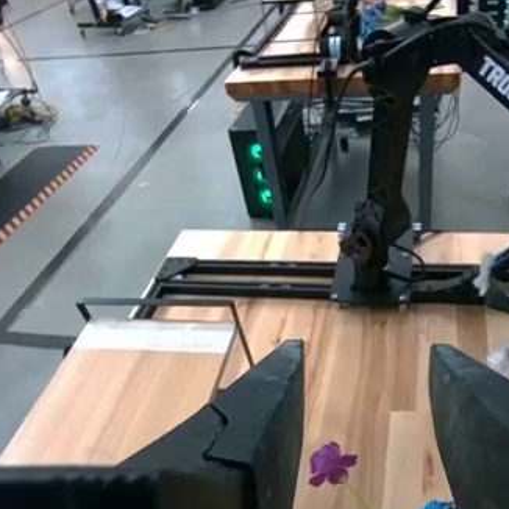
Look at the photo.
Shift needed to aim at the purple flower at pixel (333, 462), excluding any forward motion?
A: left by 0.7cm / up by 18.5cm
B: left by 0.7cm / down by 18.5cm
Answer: B
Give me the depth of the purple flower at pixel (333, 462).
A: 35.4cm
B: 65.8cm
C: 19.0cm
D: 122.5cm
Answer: A
